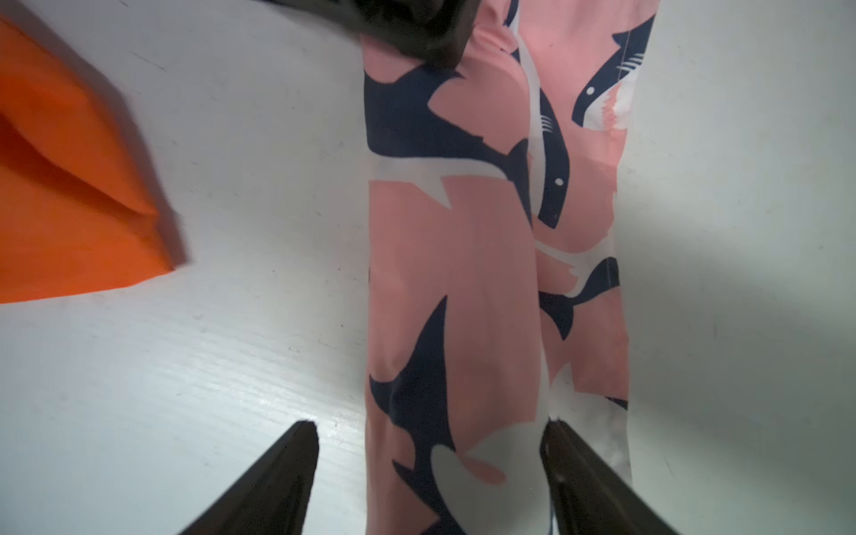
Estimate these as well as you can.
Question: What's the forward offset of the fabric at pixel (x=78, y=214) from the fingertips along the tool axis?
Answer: Something like 5.2cm.

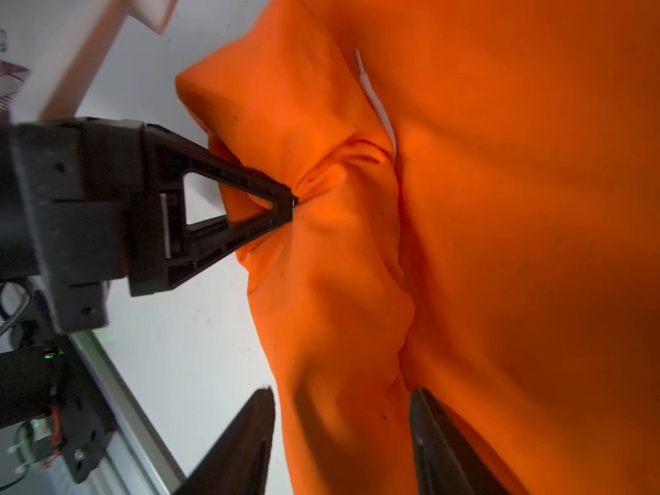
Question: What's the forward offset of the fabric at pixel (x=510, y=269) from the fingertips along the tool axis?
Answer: Something like 5.5cm.

